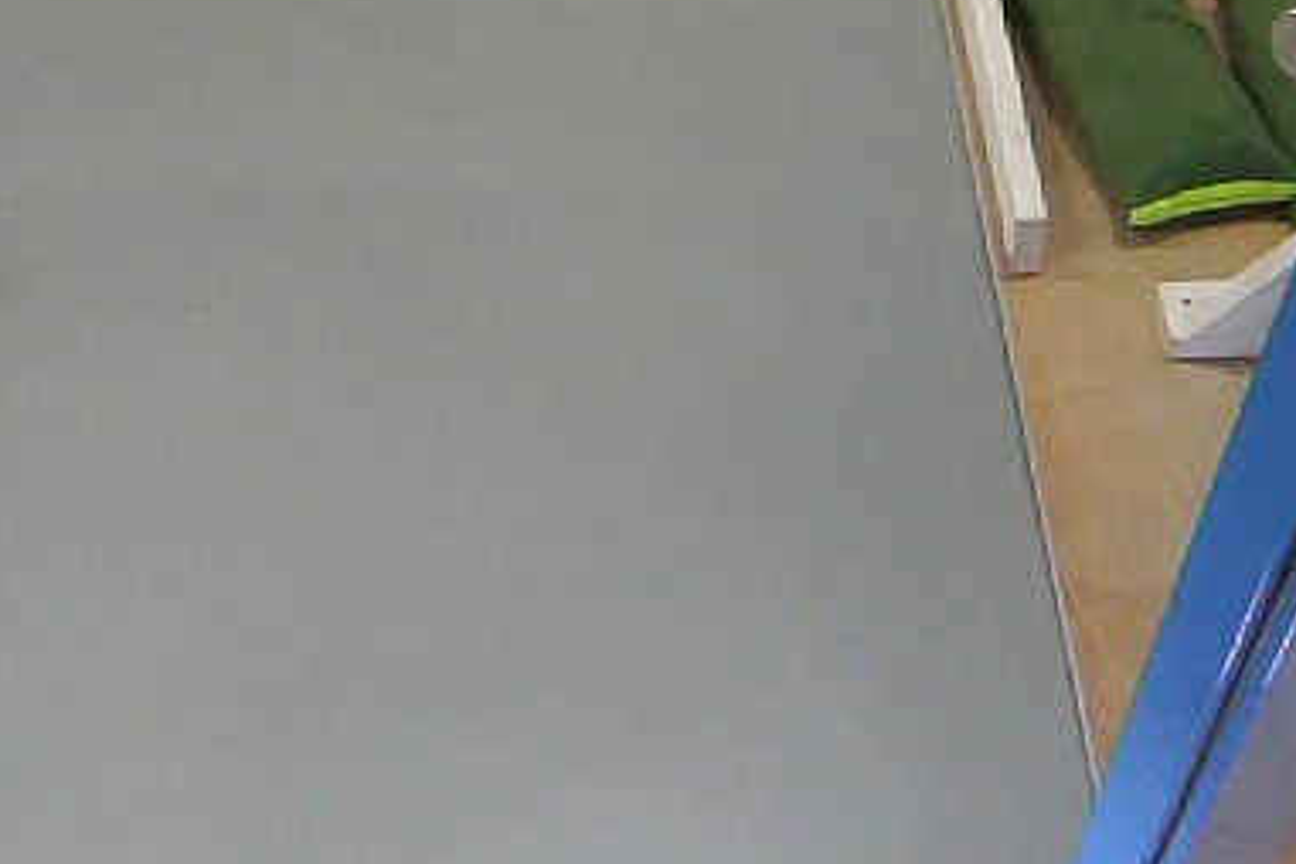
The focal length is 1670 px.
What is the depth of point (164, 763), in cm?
142.8
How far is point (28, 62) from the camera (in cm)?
209.2
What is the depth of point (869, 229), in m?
1.832
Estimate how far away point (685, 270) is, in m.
1.804
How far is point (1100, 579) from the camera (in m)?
1.502
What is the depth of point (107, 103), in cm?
197.3
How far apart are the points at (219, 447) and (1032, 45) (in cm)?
102.8
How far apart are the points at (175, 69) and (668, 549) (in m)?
0.948
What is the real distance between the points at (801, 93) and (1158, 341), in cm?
56.2
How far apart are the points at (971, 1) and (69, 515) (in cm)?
114.4
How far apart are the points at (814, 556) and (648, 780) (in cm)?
26.6
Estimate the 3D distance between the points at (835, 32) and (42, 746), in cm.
119.6
